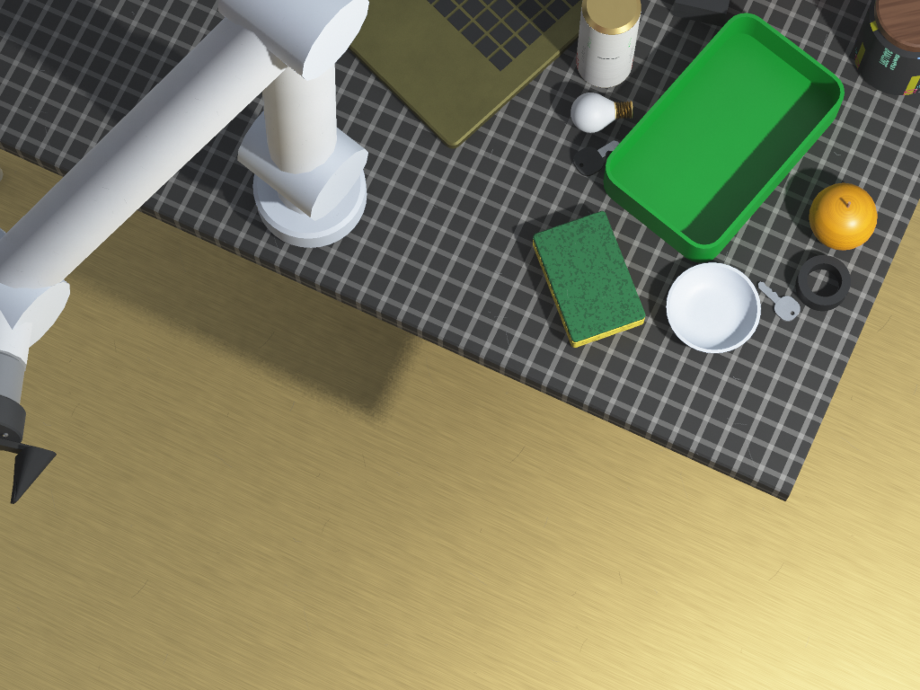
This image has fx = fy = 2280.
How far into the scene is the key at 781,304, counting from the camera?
2.09 m.
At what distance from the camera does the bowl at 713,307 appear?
I'd estimate 2.09 m.
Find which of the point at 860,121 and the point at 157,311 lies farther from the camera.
That would be the point at 157,311.
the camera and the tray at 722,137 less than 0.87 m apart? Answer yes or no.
no
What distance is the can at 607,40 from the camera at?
I'd say 2.04 m.
